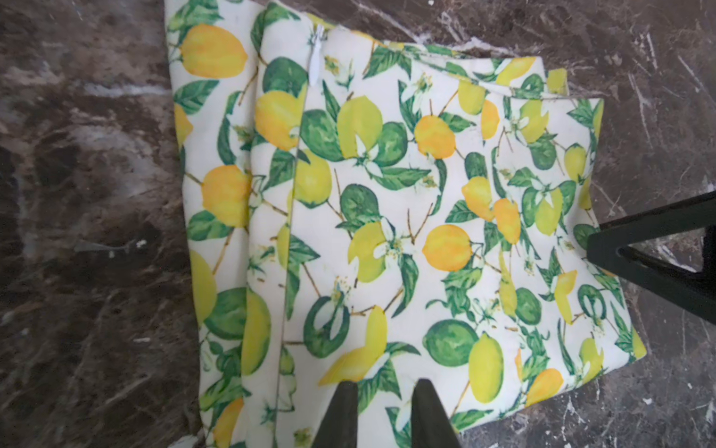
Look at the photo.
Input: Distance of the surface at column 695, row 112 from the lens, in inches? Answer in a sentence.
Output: The depth of the surface at column 695, row 112 is 12.0 inches.
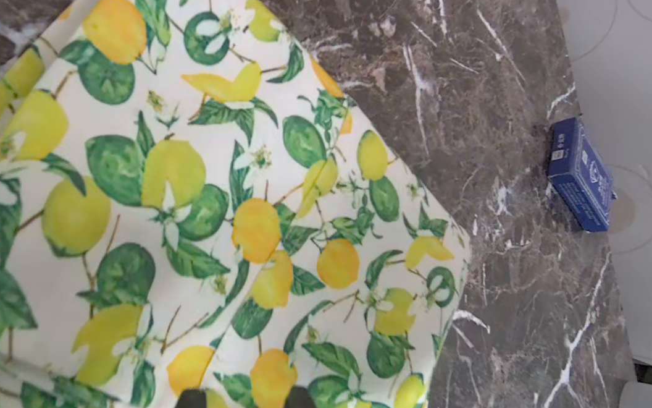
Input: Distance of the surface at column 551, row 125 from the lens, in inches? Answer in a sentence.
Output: The depth of the surface at column 551, row 125 is 17.4 inches.
